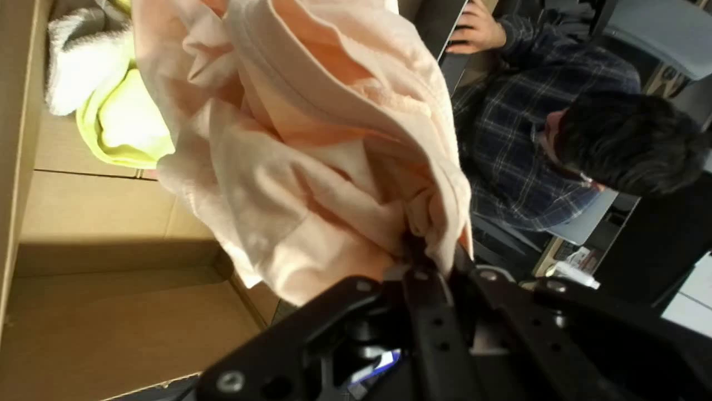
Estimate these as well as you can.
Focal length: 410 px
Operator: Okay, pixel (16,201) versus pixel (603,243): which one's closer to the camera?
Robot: Pixel (16,201) is closest.
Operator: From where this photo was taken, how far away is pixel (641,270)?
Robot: The depth is 2.358 m.
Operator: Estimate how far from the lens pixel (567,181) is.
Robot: Maybe 1.009 m.
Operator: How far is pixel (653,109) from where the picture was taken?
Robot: Somewhere near 0.743 m.
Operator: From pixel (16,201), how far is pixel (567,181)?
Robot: Straight line: 1.046 m.
